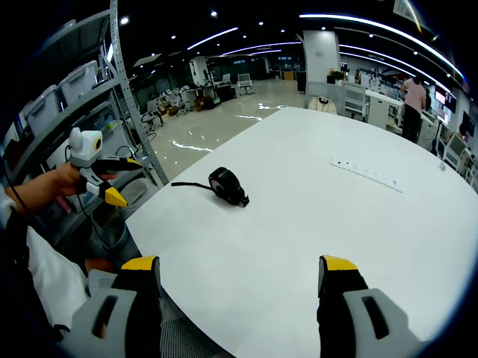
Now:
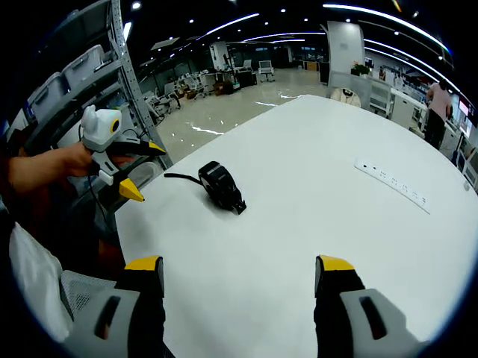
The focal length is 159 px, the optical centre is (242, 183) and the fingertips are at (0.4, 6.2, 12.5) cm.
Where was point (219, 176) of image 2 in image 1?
[228, 177]
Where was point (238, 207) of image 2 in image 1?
[243, 201]
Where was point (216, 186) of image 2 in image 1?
[226, 186]
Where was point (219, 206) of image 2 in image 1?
[228, 202]
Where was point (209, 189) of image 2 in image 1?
[219, 190]
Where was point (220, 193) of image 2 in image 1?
[229, 191]
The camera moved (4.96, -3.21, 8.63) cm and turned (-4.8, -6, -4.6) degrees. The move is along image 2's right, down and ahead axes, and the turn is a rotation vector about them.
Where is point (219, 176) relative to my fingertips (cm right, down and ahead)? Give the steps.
Match in image 1: (228, 177)
Lens distortion: small
Without the rotation = (228, 177) rotated by (4.8, 6, 4.6) degrees = (246, 163)
Disparity in x = 246 - 219 = 27 px
Pixels from centre = 246 - 242 = 4 px
Depth = (focal length * move right - pixels from centre * move ahead) / disparity = (159 * 4.96 - 4 * 8.63) / 27 = (788.64 - 34.52) / 27 = 754.12 / 27 = 27.9 cm
Right of the camera = (x - centre x) * depth / focal length = (219 - 242) * 27.9 / 159 = -4.0 cm
Down from the camera = (y - centre y) * depth / focal length = (176 - 183) * 27.9 / 159 = -1.2 cm
From the fingertips = (right, down, depth) - fingertips = (-4.0, -1.2, 27.9) - (0.4, 6.2, 12.5) = (-4.4, -7.4, 15.4) cm
Between the fingers? no
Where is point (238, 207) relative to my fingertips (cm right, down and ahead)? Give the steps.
Match in image 1: (243, 201)
Lens distortion: small
Without the rotation = (243, 201) rotated by (4.8, 6, 4.6) degrees = (259, 188)
Disparity in x = 259 - 238 = 21 px
Pixels from centre = 259 - 242 = 17 px
Depth = (focal length * move right - pixels from centre * move ahead) / disparity = (159 * 4.96 - 17 * 8.63) / 21 = (788.64 - 146.71) / 21 = 641.93 / 21 = 30.6 cm
Right of the camera = (x - centre x) * depth / focal length = (238 - 242) * 30.6 / 159 = -0.8 cm
Down from the camera = (y - centre y) * depth / focal length = (207 - 183) * 30.6 / 159 = 4.6 cm
From the fingertips = (right, down, depth) - fingertips = (-0.8, 4.6, 30.6) - (0.4, 6.2, 12.5) = (-1.2, -1.6, 18.1) cm
Between the fingers? no
